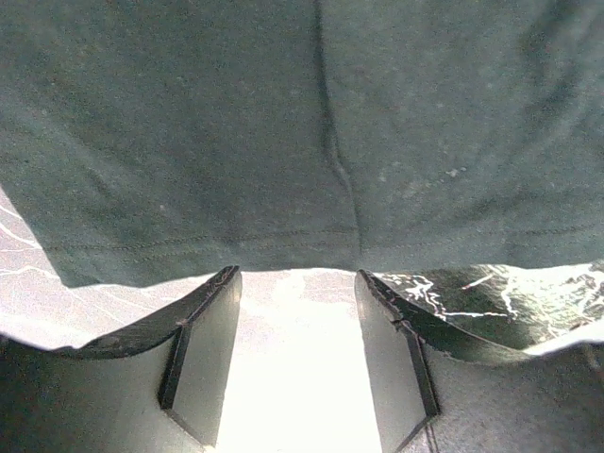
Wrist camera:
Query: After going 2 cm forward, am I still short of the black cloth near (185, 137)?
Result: yep
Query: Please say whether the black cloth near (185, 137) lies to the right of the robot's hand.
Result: nope
